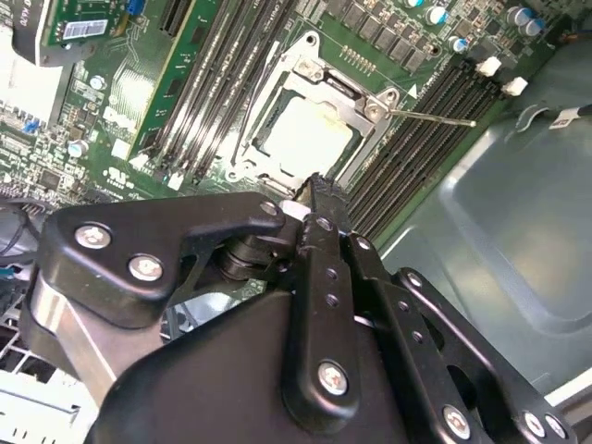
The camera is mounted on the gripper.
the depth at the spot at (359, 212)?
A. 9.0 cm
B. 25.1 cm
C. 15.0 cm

B. 25.1 cm

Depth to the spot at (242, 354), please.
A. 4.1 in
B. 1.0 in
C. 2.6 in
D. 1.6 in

C. 2.6 in

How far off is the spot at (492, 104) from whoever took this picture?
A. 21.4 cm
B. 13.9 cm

A. 21.4 cm

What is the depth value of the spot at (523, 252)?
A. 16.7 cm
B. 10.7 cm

A. 16.7 cm

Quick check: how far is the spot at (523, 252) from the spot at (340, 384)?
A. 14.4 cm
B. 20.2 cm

A. 14.4 cm

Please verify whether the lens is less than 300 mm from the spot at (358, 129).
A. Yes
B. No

A. Yes

